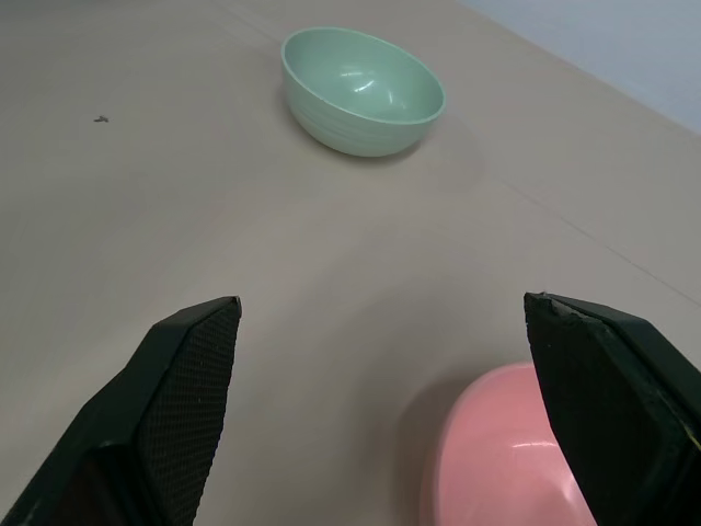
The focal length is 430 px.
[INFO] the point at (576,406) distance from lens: 7.7 cm
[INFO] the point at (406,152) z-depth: 35.2 cm
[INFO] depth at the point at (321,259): 26.6 cm
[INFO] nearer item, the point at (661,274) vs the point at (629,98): The point at (661,274)
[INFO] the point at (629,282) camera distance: 33.2 cm
